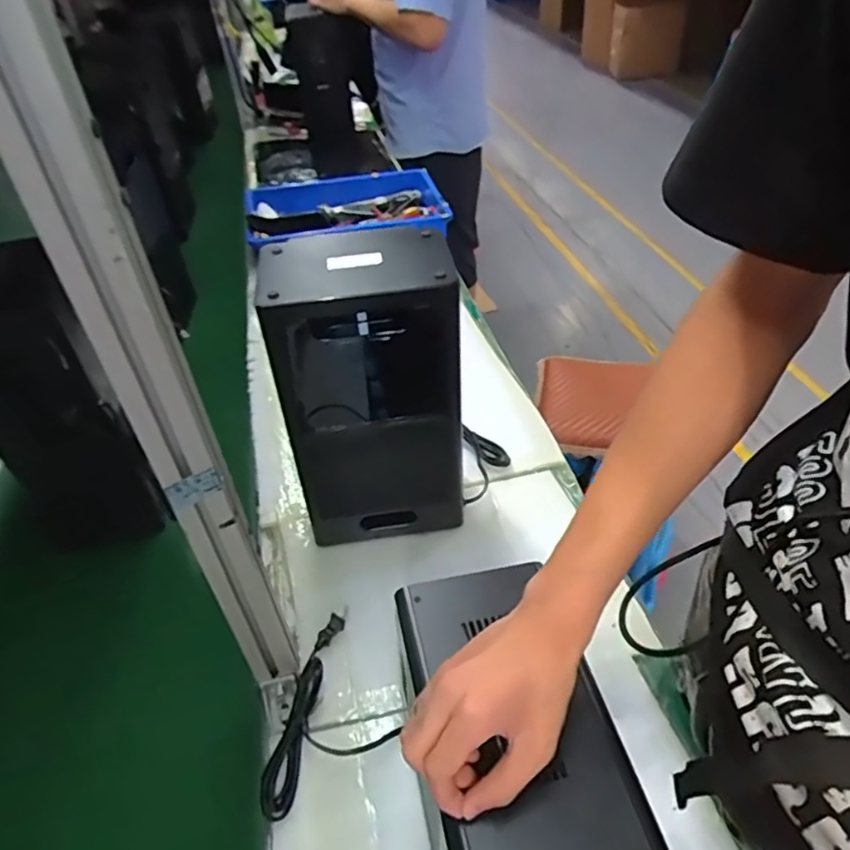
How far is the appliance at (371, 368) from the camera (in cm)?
75.0
